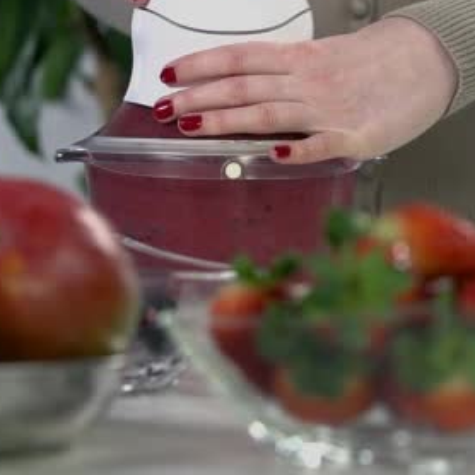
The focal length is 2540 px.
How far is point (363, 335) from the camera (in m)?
0.876
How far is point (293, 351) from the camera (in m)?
0.889
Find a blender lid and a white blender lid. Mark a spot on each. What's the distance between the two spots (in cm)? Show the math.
Blender lid: at (197, 158), depth ≈ 132.2 cm
White blender lid: at (211, 21), depth ≈ 134.0 cm
Gap across the image ≈ 7.3 cm
Depth gap = 134.0 - 132.2 = 1.8 cm
Straight-line distance = sqrt(gap across the image^2 + depth gap^2) = sqrt(7.3^2 + 1.8^2) = 7.5 cm
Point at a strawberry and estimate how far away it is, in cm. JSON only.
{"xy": [450, 371], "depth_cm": 88.0}
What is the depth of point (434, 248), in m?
0.918
